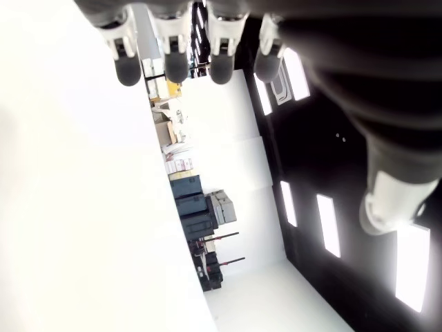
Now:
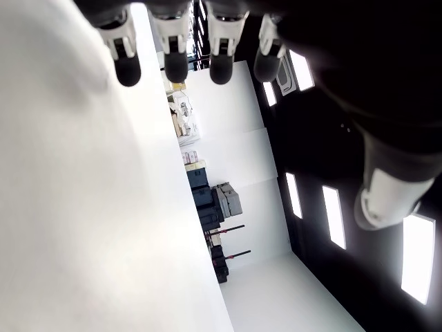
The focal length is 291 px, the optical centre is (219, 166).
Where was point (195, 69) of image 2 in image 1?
[192, 77]
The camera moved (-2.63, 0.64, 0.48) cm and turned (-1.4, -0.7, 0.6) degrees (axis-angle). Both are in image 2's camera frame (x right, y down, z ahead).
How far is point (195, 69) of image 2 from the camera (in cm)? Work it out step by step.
Same point in image 1: (192, 77)
Lens distortion: too large to triangulate
Depth ≈ 630.9 cm
